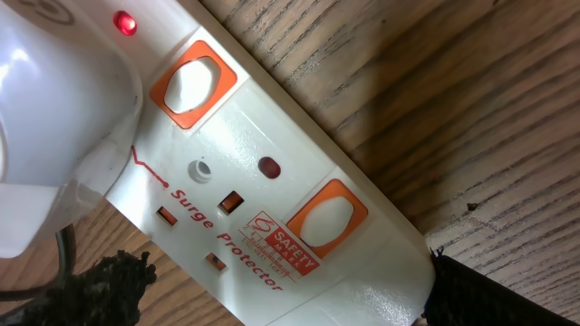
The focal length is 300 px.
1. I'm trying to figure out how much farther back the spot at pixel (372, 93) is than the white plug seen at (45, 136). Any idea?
0.038 metres.
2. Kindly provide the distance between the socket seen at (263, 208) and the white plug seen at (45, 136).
0.054 metres.
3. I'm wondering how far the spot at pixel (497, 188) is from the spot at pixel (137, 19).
0.122 metres.
